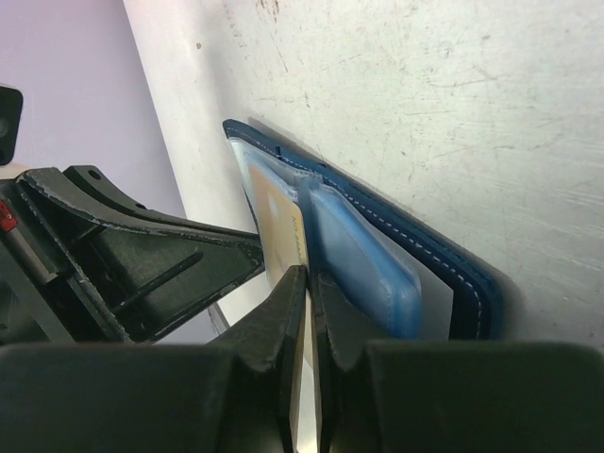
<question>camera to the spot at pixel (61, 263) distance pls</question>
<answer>19.1 cm</answer>
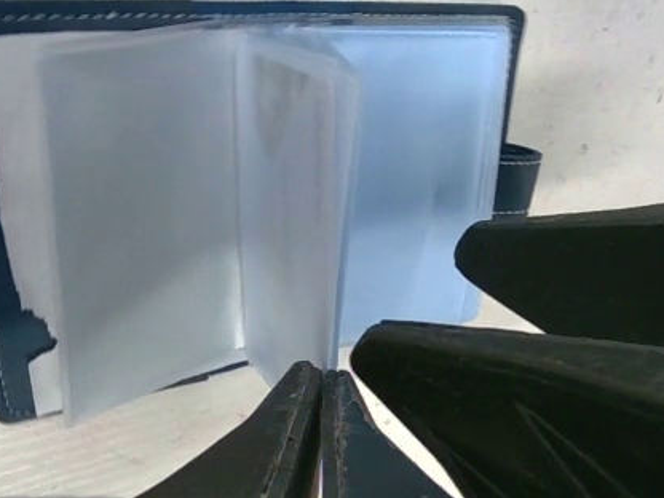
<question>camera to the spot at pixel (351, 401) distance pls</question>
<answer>11.5 cm</answer>
